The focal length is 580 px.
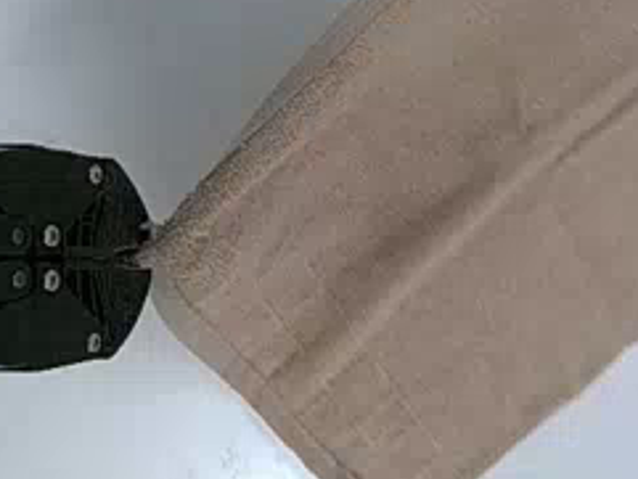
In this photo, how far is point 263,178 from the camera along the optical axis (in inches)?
11.46

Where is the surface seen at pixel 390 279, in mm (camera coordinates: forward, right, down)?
(317, 40, 22)

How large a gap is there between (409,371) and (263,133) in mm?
162

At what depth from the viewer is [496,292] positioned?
0.342m

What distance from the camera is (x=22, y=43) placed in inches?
9.82

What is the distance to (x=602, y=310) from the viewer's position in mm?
368

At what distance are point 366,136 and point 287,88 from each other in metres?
0.049

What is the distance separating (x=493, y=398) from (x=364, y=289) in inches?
4.79

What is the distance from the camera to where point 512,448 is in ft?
1.236

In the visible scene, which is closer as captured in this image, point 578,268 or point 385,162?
point 385,162

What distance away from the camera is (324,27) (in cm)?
28.2

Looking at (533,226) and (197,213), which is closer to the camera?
(197,213)

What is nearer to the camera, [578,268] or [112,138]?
[112,138]

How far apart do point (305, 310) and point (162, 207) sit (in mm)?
92

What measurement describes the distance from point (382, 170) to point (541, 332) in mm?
152

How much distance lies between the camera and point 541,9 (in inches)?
12.29

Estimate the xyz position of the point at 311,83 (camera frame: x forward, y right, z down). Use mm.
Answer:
(287, -4, -77)

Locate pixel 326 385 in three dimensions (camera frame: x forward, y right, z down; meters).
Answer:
(0.325, 0.005, 0.083)

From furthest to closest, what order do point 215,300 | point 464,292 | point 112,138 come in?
point 464,292 → point 215,300 → point 112,138

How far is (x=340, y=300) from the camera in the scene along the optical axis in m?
0.315

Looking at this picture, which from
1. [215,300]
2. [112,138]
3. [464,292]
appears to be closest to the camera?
[112,138]

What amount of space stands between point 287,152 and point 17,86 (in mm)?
122

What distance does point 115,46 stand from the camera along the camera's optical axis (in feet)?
0.851
